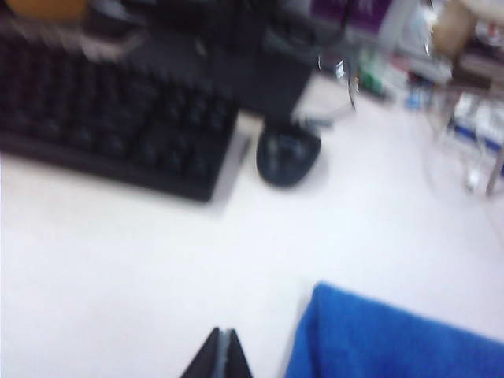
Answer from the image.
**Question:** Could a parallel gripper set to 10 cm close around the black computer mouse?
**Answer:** Yes.

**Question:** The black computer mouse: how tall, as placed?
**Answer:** 3.3 cm.

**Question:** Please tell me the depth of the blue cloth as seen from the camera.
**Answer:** 21.3 cm.

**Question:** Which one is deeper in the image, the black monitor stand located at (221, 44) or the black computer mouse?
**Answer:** The black monitor stand.

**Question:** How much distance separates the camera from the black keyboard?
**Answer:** 28.5 cm.

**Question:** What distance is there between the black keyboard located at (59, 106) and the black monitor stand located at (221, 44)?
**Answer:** 29.3 cm.

